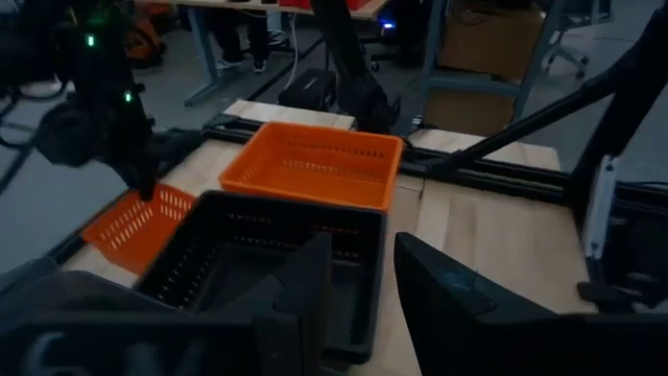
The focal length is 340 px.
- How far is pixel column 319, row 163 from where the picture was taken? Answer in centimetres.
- 39.0 cm
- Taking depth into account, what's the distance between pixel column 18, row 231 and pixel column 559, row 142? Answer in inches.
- 118.0 in
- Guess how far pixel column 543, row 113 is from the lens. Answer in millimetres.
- 502 mm
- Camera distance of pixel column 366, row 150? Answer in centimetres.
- 36.9 cm
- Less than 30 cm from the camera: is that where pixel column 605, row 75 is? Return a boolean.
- false
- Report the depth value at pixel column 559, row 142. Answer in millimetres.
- 2030 mm
